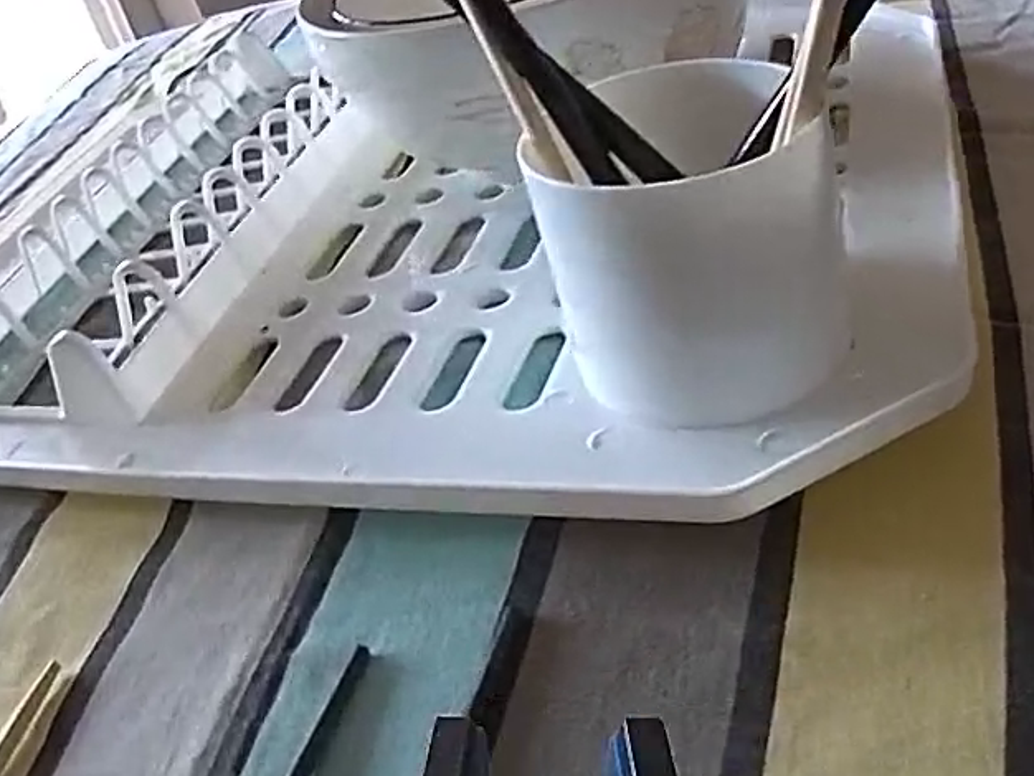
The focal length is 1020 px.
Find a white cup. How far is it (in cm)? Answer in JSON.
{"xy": [706, 294], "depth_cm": 19.6}
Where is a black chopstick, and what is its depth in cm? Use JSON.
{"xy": [577, 93], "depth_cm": 21.8}
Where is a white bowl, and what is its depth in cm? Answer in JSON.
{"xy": [678, 4], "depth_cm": 26.0}
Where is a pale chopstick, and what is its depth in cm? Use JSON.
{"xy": [806, 78], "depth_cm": 18.4}
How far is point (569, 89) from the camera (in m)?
0.213
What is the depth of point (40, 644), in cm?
23.6
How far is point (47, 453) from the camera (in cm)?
27.7
